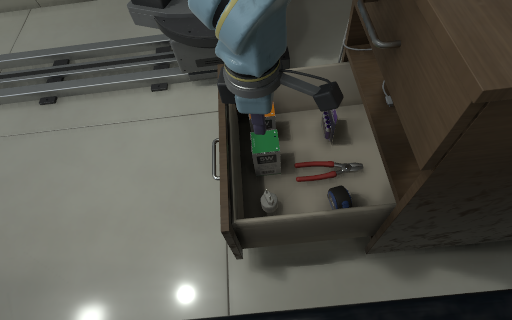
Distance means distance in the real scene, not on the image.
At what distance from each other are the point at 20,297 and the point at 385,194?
95.9cm

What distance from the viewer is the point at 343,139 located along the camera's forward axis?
0.868 meters

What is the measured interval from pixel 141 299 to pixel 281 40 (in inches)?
28.53

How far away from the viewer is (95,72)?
3.945ft

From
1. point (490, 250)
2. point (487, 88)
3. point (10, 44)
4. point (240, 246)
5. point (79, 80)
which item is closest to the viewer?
point (487, 88)

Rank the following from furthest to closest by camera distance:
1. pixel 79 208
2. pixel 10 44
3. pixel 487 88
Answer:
pixel 10 44 > pixel 79 208 > pixel 487 88

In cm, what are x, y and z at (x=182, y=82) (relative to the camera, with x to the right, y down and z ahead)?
(-26.8, -28.3, 115.4)

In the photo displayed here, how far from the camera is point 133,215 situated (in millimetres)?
901

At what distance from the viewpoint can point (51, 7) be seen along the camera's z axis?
149.2 centimetres

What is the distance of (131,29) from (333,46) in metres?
0.849

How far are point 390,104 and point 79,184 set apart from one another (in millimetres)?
899

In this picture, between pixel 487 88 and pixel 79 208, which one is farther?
pixel 79 208

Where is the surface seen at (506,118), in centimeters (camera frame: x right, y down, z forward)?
(26.2, -4.3, 33.1)

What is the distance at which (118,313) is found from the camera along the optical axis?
0.770 m

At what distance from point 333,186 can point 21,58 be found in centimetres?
129.8

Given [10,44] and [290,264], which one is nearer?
[290,264]

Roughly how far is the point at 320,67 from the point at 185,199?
0.517m

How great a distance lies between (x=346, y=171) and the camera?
0.805 meters

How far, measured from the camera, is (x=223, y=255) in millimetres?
820

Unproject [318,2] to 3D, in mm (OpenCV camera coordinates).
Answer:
(264, -664, 1333)

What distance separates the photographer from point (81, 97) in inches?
45.86

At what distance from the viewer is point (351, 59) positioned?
0.737 m

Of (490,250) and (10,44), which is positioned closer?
(490,250)
